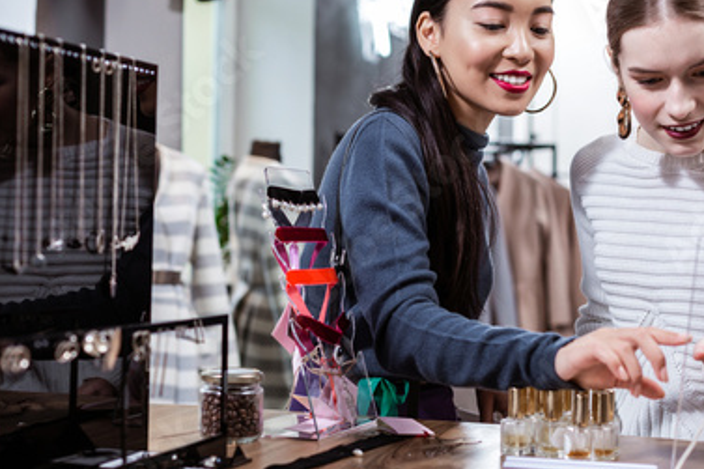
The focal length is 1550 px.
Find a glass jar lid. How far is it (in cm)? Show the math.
Pixel: (232, 376)
Edges: (200, 376), (262, 376)
Apparent size = 262 - 200 = 62 px
Physical size ~ 7.5 cm
Depth = focal length * physical size / apparent size = 1550 * 7.5 / 62 = 187.5 cm
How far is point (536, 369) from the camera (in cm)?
181.5
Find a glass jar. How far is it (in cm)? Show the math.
Pixel: (236, 404)
Edges: (228, 370), (236, 441)
Apparent size = sqrt((236 - 228)**2 + (441 - 370)**2) = 71 px
Physical size ~ 8.7 cm
Depth = focal length * physical size / apparent size = 1550 * 8.7 / 71 = 189.9 cm
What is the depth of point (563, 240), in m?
4.13
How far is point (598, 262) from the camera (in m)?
2.33
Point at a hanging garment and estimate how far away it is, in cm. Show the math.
Pixel: (185, 279)
Edges: (182, 154), (187, 402)
Apparent size = sqrt((187 - 182)**2 + (402 - 154)**2) = 248 px
Physical size ~ 57.7 cm
Depth = focal length * physical size / apparent size = 1550 * 57.7 / 248 = 360.6 cm
